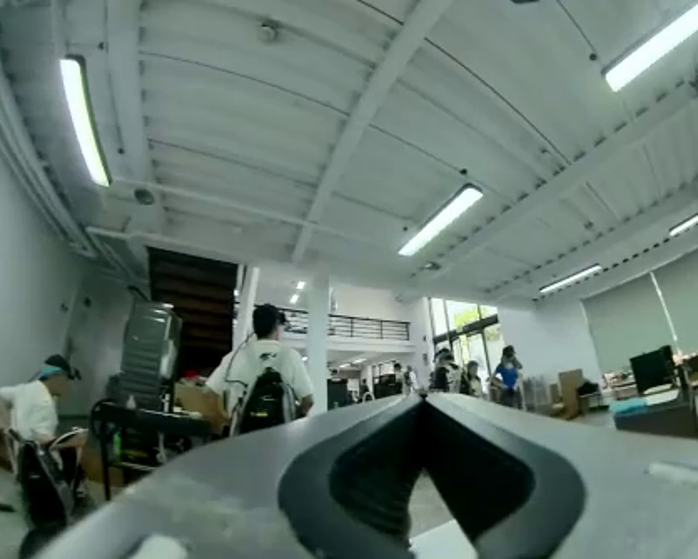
Estimate the distance from the camera to point [191, 222]. Give it in feet.
About 9.4 feet
Is point [334, 79] nearer than 7 feet to the camera or not?
Yep
Please tell me the depth of point [268, 247] as seen from the camera. Give it in feet.
About 10.4 feet
Estimate how far from the lens point [374, 342] is. Give it in feet.
About 17.4 feet
From where the camera sits, does point [293, 292] lie nearer than point [187, 321]?
Nope
Give an estimate of the distance between point [374, 342] and point [627, 164]. Give it in feet.
About 16.9 feet
